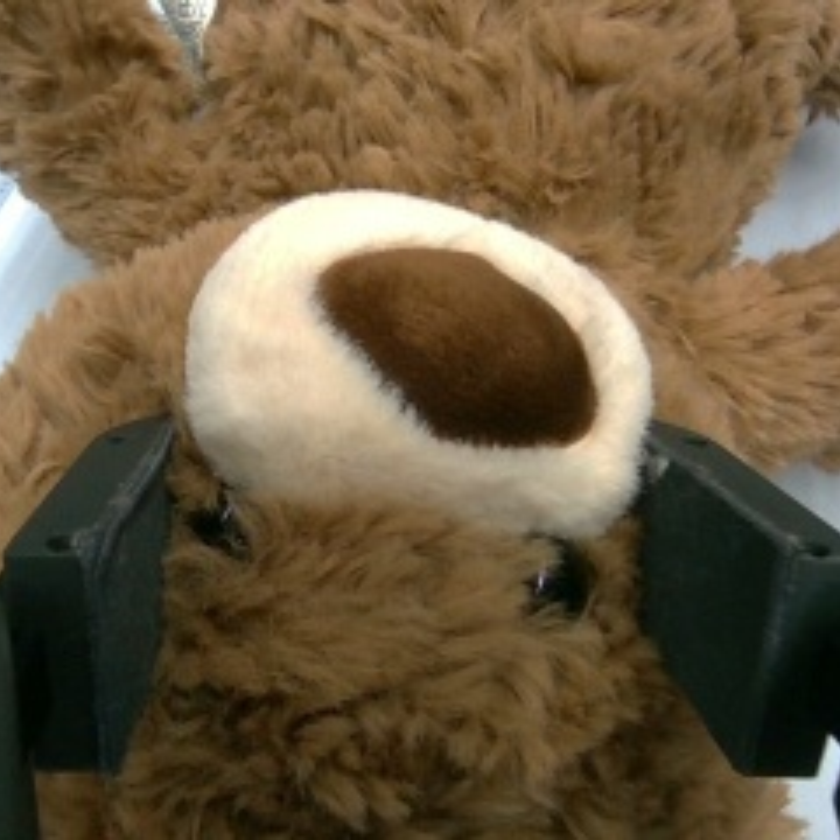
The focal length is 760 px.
Please, the length of the cream muzzle? [cm] Answer in a sentence. In the real world, the longest dimension of the cream muzzle is about 5.5 centimetres.
Report the depth value at the cream muzzle. [cm] Tell me briefly. The camera depth at the cream muzzle is 8.3 centimetres.
